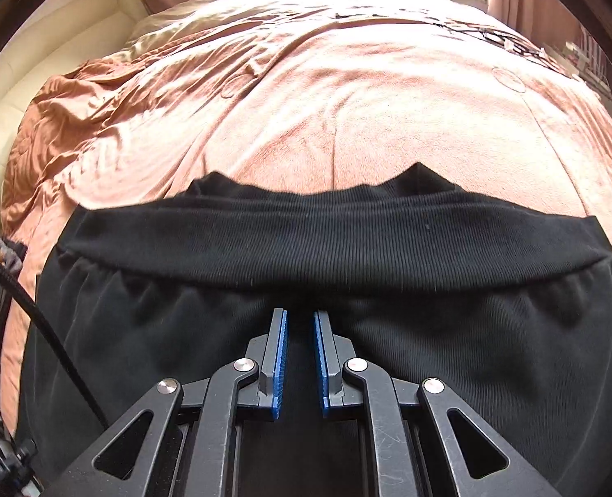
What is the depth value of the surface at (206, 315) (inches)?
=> 5.2 inches
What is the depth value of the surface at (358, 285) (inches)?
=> 4.7 inches
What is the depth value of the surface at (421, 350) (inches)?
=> 4.2 inches
